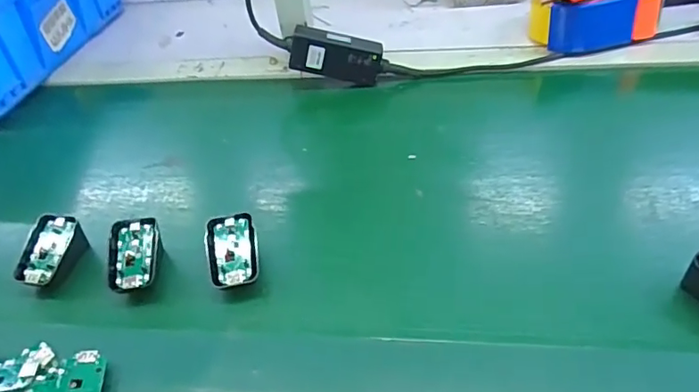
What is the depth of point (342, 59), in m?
0.66
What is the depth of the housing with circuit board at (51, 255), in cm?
50.2
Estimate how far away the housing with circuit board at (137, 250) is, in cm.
48.8
